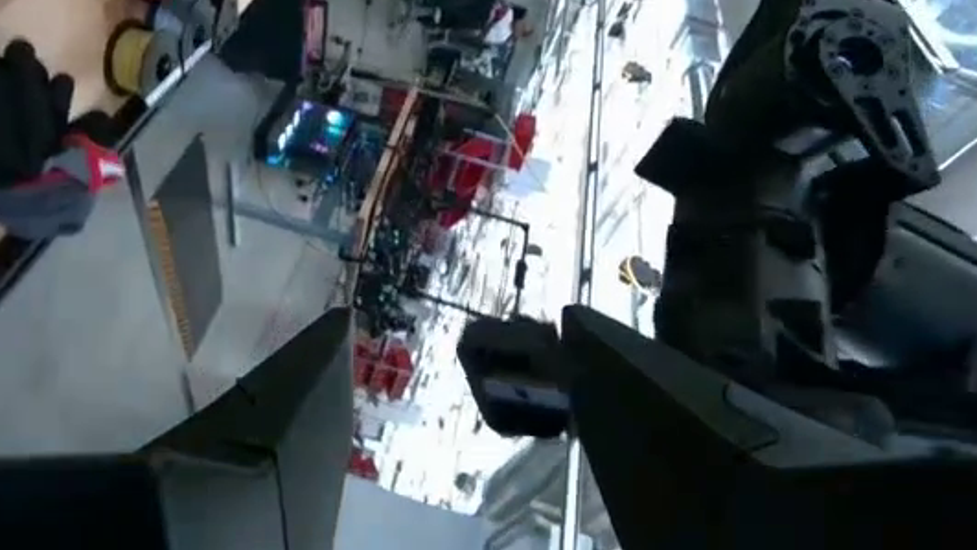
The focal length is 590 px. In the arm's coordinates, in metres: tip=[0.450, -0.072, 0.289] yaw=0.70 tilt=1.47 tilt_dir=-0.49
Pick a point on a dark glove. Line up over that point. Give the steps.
Dark glove: pixel (13, 102)
Going straight down, the gripper lands: left of the image
Gap right in the image ~ 0.038 m
Gap up in the image ~ -0.233 m
Image right, in the arm's axes = (cos(yaw), sin(yaw)) = (cos(0.70), sin(0.70)) = (0.765, 0.644)
Image up, in the arm's axes = (-sin(yaw), cos(yaw)) = (-0.644, 0.765)
Move = gap right * image right + gap up * image up = 0.038 * (0.765, 0.644) + (-0.233) * (-0.644, 0.765) = (0.179, -0.154) m
Target = tip + move = (0.450, -0.072) + (0.179, -0.154) = (0.629, -0.226) m
Length of the move = sqrt(0.179**2 + (-0.154)**2) = 0.236 m
Lined up before moving (within 0.02 m)? 0.236 >= 0.02, so no
